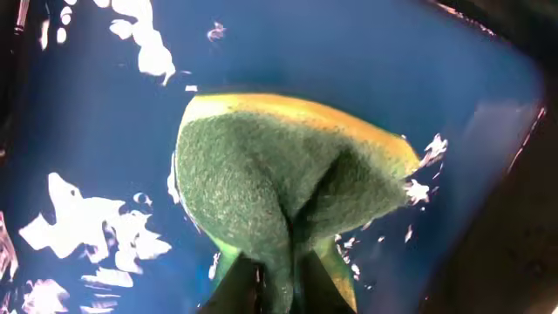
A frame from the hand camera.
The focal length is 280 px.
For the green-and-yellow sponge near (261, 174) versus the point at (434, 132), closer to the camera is the green-and-yellow sponge near (261, 174).
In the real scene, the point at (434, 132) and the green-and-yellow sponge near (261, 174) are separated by 7.1 centimeters, point to point.
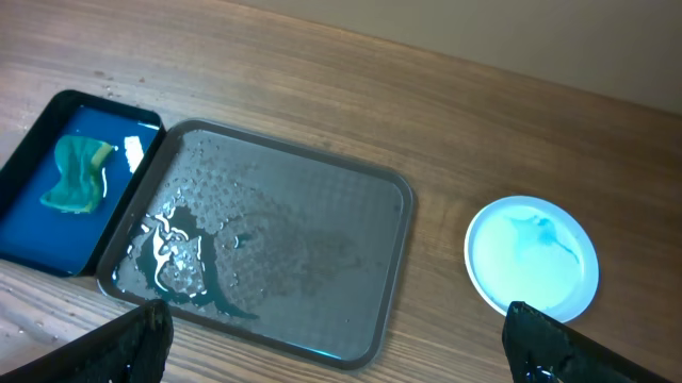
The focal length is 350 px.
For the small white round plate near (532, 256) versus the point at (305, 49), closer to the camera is the small white round plate near (532, 256).
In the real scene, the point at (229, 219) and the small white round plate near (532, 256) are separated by 45.6 centimeters, point to point.
